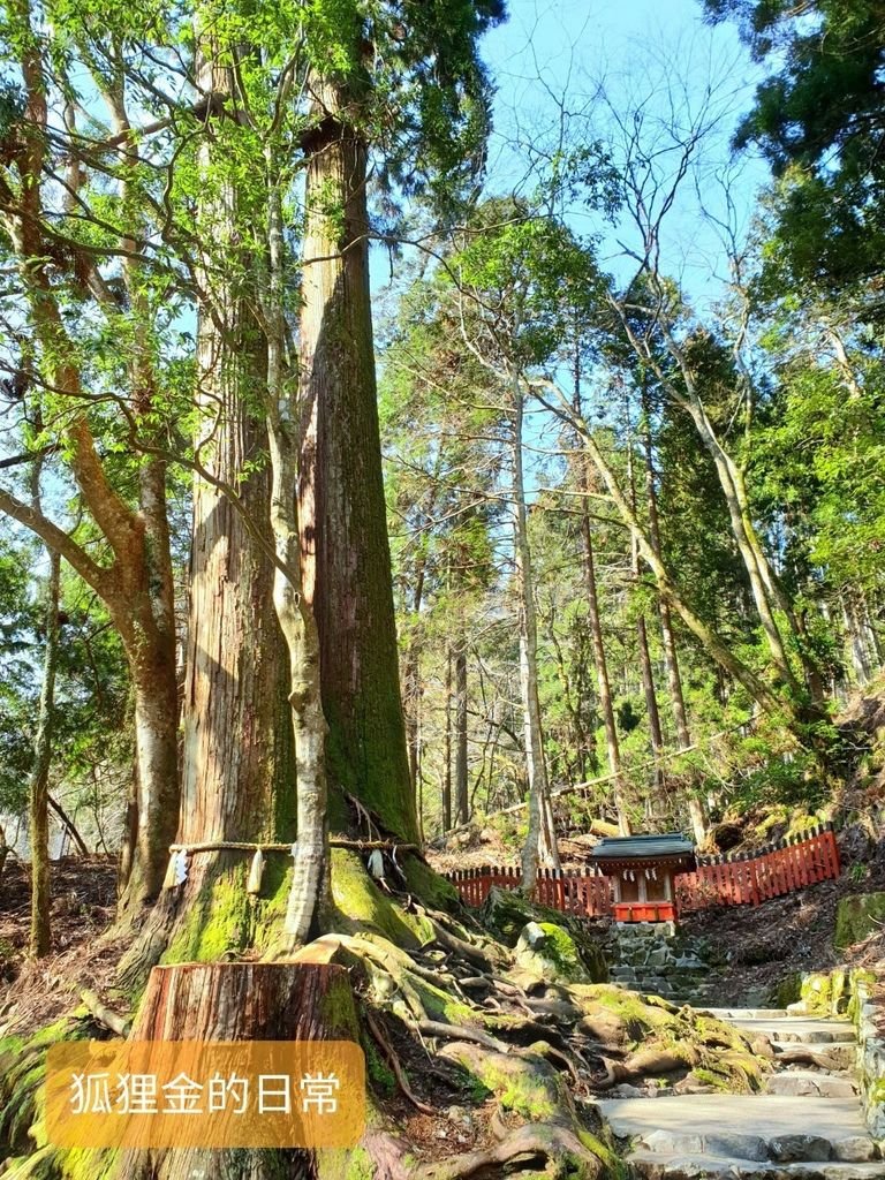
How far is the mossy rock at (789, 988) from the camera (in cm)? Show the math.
Edges: (787, 975), (787, 1007)
Actual span ≈ 29.7 cm
Apparent span = 1007 - 975 = 32 px
Focal length ≈ 830 px
Distance = focal length * actual span / apparent span = 830 * 29.7 / 32 = 770.3 cm
